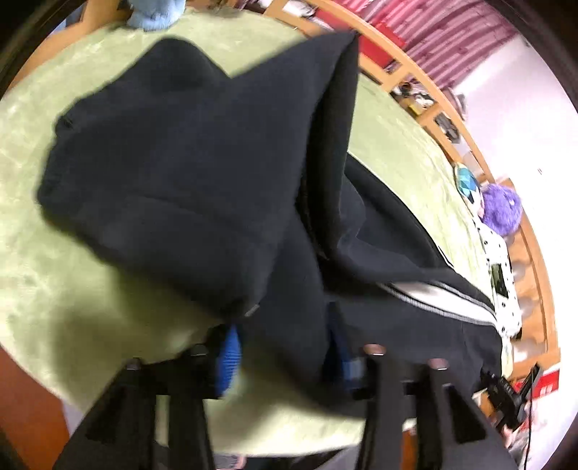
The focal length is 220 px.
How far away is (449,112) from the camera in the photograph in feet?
2.595

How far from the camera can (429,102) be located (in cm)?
136.0

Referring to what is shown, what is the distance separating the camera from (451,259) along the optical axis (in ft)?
1.366

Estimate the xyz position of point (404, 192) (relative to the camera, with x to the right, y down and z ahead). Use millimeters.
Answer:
(237, -117, 385)

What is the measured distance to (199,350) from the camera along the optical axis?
7.1cm

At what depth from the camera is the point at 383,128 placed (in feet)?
1.690

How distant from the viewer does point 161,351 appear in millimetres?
111

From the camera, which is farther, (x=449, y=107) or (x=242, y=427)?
(x=449, y=107)

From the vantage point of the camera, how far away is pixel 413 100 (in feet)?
4.309

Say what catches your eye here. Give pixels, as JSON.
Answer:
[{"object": "black track pants", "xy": [188, 174]}]

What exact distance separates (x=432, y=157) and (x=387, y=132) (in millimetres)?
470

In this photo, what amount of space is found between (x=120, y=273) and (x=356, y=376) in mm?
141

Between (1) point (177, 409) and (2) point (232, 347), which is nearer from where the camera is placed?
(1) point (177, 409)

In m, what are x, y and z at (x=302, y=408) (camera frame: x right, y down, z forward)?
(0.013, 0.117, 0.137)

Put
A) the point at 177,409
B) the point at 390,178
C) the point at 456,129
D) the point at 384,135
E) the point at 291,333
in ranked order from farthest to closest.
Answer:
the point at 456,129 > the point at 384,135 > the point at 390,178 > the point at 291,333 > the point at 177,409

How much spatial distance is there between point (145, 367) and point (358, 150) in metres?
0.399

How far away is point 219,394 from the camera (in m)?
0.058

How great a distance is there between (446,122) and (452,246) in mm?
2021
